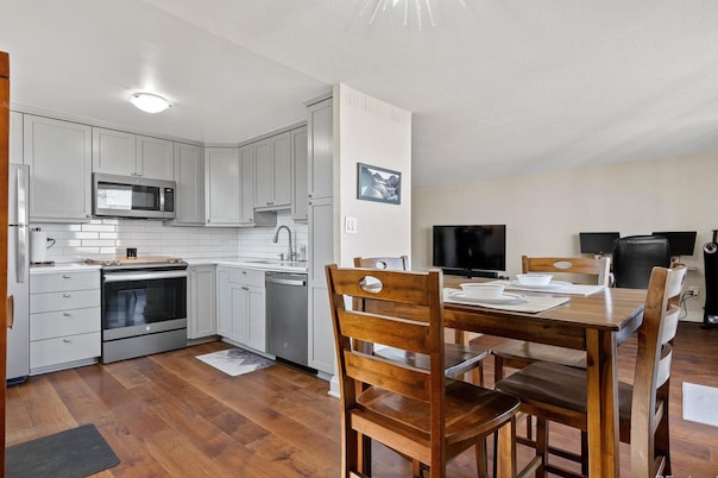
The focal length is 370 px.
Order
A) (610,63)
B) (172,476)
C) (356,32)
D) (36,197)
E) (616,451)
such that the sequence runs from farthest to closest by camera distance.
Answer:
1. (36,197)
2. (610,63)
3. (356,32)
4. (172,476)
5. (616,451)

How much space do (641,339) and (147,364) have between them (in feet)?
11.8

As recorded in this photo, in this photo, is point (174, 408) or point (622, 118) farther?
point (622, 118)

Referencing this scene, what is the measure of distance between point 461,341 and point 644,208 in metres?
4.62

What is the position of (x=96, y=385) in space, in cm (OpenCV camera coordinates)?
(-202, 113, 278)

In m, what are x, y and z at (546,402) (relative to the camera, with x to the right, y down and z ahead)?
(0.63, 0.55, 1.25)

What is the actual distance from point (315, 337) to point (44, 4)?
258 centimetres

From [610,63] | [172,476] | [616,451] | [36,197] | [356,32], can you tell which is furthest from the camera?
[36,197]

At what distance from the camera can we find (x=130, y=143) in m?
3.78

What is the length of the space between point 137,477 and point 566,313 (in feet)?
6.53

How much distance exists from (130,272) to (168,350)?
86 centimetres

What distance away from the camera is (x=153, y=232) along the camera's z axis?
4153mm

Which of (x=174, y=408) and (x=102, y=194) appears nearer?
(x=174, y=408)

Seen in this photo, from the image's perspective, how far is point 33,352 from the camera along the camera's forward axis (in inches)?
115

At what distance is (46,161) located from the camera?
3.29 meters

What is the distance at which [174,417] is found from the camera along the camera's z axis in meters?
2.29

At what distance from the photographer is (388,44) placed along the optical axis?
2230mm

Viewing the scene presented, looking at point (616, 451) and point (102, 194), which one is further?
point (102, 194)

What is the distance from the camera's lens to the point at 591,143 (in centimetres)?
434

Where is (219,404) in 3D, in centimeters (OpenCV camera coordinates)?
(-95, 113, 247)

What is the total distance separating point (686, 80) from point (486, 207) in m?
3.56

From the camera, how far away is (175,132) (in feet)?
12.9

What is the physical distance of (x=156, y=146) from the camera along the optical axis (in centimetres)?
396
